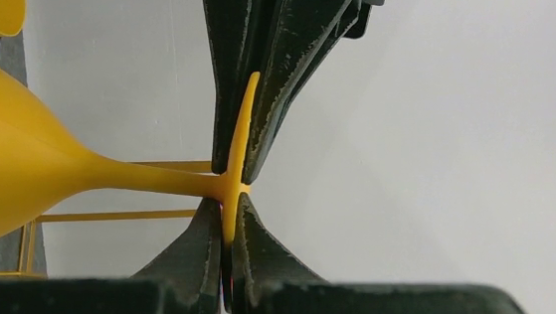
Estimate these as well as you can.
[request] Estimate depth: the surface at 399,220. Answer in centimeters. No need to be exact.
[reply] 74 cm
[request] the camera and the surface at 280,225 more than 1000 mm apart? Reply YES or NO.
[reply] NO
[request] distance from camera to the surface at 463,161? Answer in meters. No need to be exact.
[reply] 0.74 m
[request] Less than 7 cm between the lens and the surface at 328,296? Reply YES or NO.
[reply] YES
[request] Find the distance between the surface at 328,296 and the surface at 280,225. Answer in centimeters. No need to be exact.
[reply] 70 cm
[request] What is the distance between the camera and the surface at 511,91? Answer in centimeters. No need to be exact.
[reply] 74 cm
